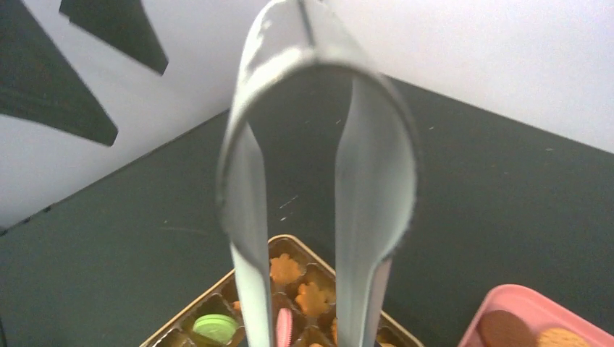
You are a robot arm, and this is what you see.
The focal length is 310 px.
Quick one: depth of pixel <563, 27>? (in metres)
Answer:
About 0.435 m from the camera.
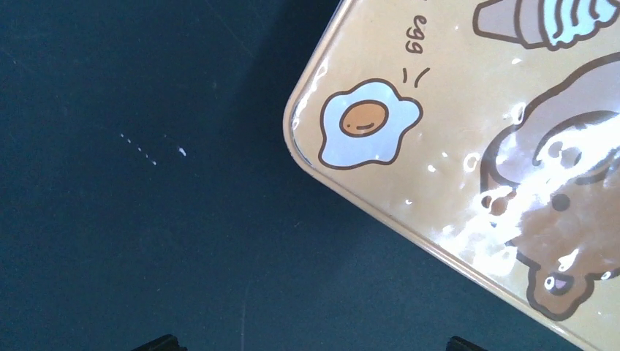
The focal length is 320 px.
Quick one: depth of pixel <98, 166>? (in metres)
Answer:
About 0.202 m from the camera.
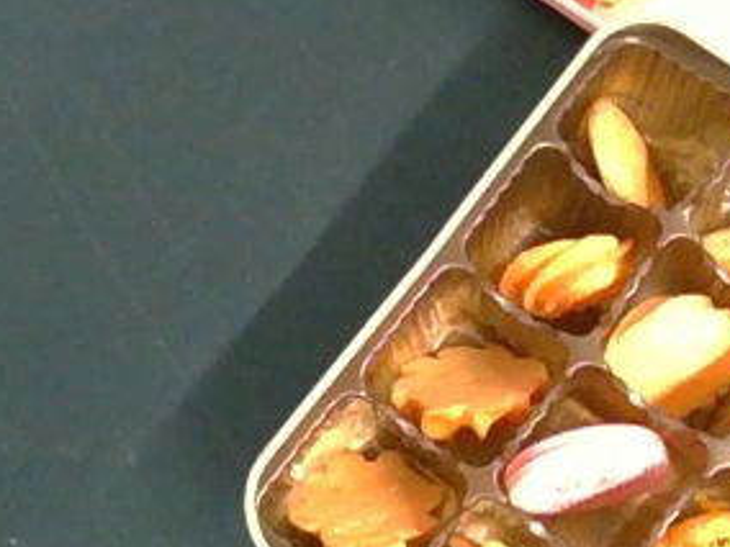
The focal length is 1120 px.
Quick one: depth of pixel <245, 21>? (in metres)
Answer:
About 0.373 m from the camera.
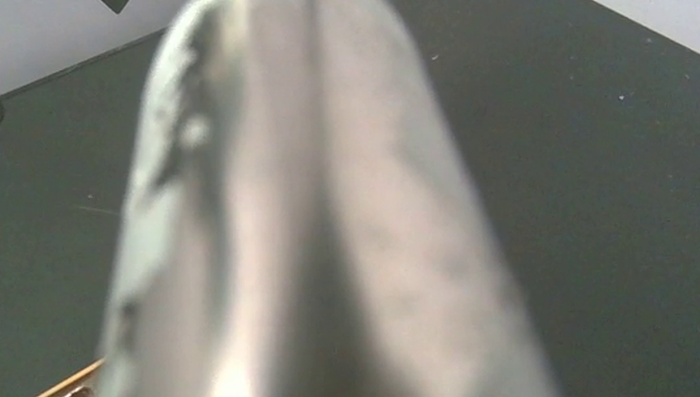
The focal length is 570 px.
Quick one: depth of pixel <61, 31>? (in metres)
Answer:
About 0.537 m from the camera.
